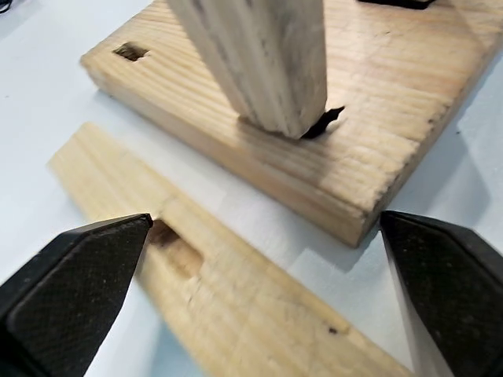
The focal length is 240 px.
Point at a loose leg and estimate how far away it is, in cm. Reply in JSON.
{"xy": [236, 298], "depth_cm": 8.1}
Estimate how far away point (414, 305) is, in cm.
7.1
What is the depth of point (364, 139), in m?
0.085
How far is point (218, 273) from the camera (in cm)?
8.7
